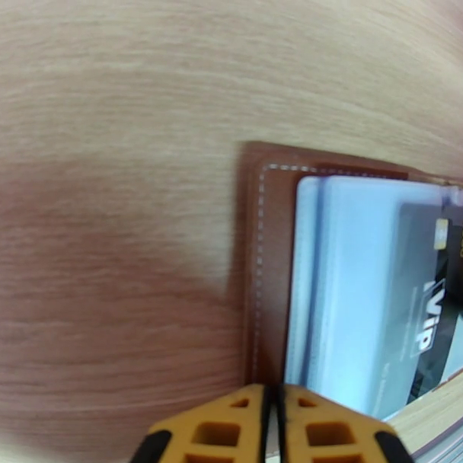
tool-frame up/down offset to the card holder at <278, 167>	up by 0.062 metres
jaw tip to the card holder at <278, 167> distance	0.067 metres
